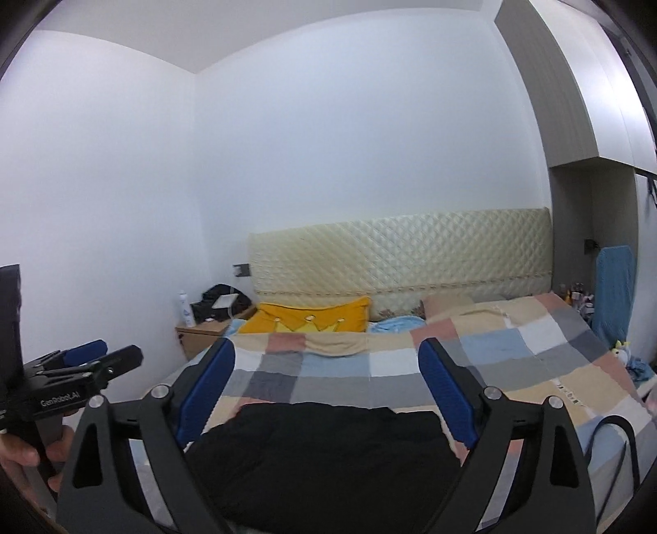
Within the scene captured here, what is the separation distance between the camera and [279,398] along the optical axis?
74.0 cm

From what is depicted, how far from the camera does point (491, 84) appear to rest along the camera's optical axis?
0.92m

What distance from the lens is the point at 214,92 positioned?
1426 millimetres

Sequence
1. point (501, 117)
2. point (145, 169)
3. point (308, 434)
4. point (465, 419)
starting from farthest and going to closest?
point (145, 169)
point (501, 117)
point (308, 434)
point (465, 419)

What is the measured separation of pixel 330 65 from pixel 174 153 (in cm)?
119.1

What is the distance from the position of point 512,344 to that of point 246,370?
103.8 centimetres

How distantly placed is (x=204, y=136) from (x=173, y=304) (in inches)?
47.93

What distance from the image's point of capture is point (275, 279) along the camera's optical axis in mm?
1450

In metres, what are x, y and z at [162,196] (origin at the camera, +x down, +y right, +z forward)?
(-0.484, -1.060, 1.344)

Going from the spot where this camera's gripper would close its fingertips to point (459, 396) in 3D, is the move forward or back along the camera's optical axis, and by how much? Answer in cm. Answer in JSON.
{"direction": "back", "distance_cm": 6.2}

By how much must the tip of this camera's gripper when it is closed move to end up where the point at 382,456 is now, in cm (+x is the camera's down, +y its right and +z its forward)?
(28.3, 9.6, 21.5)

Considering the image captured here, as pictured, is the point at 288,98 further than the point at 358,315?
Yes

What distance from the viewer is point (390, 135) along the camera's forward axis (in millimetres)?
1199

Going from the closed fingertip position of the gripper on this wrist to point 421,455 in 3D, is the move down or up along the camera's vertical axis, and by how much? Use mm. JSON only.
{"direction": "down", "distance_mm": 293}

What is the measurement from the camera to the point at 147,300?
1.22m

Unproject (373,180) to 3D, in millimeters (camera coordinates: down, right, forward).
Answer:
(-483, 256, 1281)

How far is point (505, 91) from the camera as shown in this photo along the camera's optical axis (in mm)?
904

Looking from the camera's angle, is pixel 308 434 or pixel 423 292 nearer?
pixel 308 434

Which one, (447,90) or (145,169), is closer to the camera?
(447,90)

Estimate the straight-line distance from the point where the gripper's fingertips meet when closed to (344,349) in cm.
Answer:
90.7

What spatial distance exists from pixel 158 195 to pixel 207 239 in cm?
50.8

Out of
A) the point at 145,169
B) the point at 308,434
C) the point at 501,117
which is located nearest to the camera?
the point at 308,434

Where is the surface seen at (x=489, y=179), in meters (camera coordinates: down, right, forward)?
(-0.490, 0.874, 1.088)

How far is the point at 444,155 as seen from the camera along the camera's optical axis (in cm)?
113.9

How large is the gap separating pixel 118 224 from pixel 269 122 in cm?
109.9

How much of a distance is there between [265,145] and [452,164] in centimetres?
110.6

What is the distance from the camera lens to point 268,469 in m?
0.33
